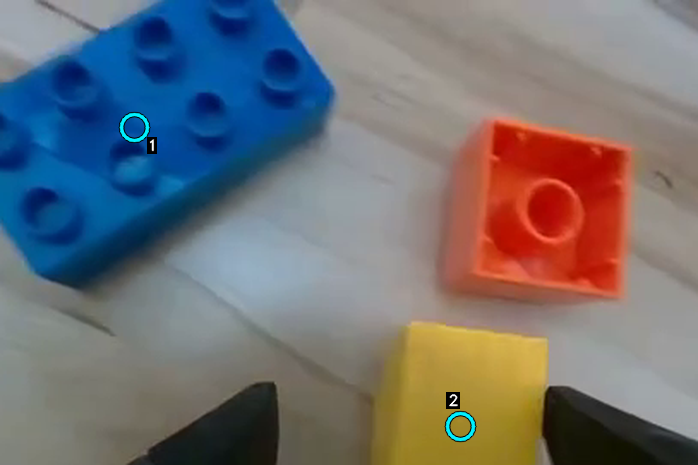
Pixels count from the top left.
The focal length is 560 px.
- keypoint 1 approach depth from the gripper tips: 9 millimeters
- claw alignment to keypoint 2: right 7 millimeters and down 2 millimeters
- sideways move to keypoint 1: left 53 millimeters
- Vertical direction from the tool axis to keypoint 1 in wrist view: up
